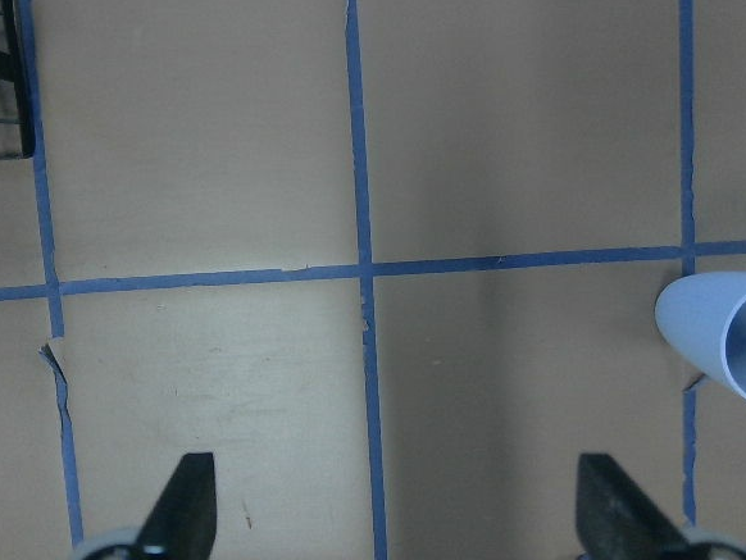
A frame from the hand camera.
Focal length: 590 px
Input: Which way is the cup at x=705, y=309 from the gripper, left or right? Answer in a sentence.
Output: The side of the gripper that the cup at x=705, y=309 is on is the right.
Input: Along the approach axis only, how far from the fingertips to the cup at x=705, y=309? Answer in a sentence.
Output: Along where the gripper points, the separation between its tips and the cup at x=705, y=309 is 214 mm.
